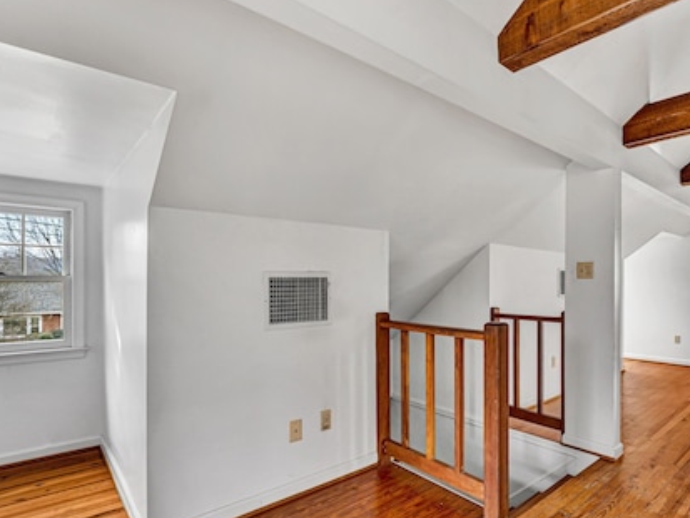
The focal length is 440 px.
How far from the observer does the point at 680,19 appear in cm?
209

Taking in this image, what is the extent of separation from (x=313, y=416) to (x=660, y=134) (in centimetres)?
280

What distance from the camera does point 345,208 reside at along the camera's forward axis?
258 centimetres

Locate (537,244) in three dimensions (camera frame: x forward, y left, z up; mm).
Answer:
(4028, -1875, 138)

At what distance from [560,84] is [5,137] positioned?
2810 mm

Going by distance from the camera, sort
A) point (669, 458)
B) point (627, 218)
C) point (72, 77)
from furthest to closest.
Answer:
point (627, 218), point (669, 458), point (72, 77)

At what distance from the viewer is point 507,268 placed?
378 cm

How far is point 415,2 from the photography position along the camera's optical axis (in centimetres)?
157

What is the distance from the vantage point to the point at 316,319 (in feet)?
8.54

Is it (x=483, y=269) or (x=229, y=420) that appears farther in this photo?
(x=483, y=269)

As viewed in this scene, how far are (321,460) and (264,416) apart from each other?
0.48 m

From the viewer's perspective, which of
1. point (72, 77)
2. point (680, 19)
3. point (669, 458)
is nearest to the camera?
point (72, 77)

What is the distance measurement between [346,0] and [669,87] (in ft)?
7.79

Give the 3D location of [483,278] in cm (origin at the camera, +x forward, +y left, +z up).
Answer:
(365, -121, -17)

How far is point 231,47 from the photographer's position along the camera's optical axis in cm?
166

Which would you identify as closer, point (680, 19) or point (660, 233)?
point (680, 19)

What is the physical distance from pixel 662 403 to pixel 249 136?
433cm

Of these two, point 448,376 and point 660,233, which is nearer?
point 448,376

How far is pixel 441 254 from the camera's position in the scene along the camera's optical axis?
3.52 m

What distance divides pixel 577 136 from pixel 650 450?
7.26ft

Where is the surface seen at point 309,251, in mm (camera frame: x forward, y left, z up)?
(2607, 175, 38)

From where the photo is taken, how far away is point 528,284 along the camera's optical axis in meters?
4.04

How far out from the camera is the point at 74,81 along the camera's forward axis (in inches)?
70.5
